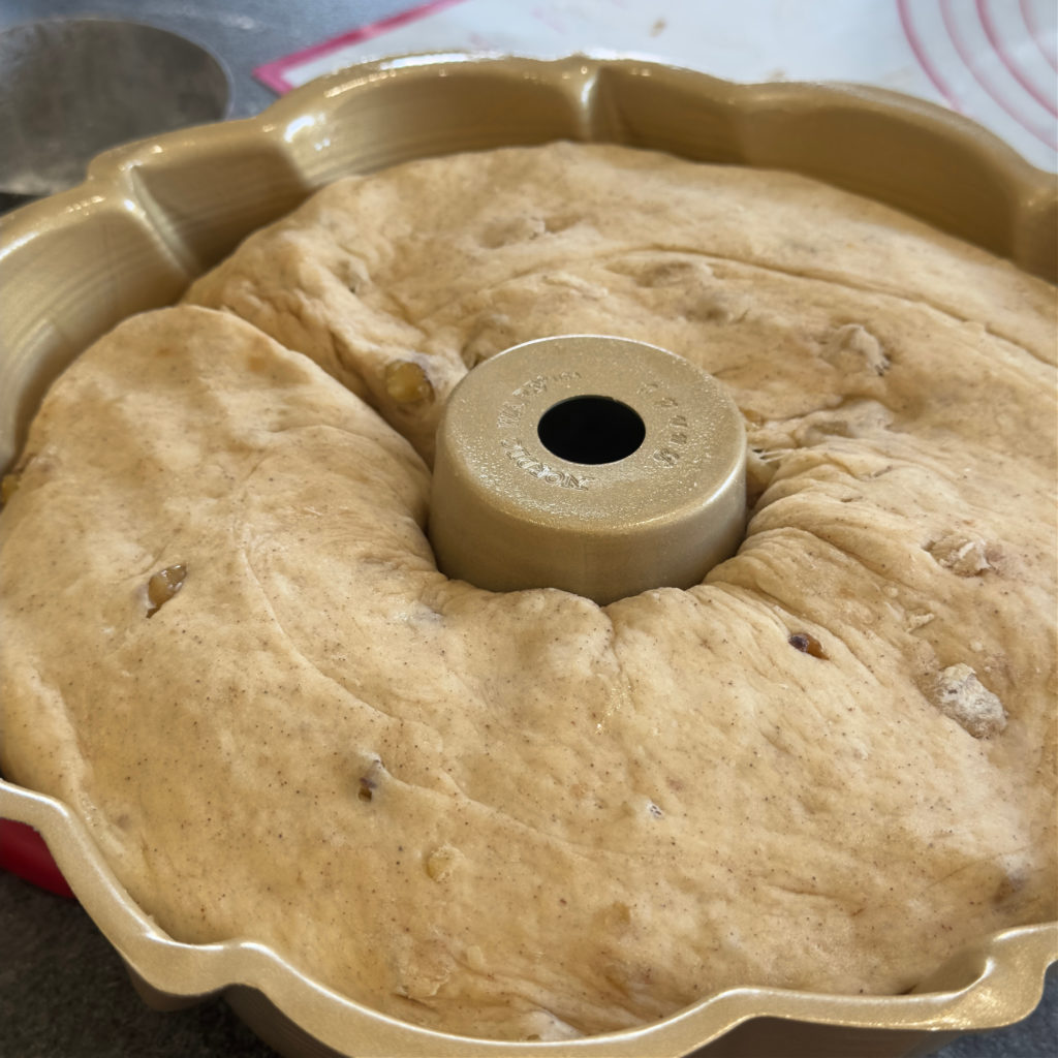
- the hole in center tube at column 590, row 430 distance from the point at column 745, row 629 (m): 0.055
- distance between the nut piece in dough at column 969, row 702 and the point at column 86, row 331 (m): 0.207
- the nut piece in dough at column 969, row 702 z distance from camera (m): 0.288
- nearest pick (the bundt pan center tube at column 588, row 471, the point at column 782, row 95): bundt pan center tube at column 588, row 471
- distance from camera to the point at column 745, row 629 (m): 0.293
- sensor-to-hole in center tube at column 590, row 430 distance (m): 0.325
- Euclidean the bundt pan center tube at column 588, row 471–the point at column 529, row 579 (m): 0.022
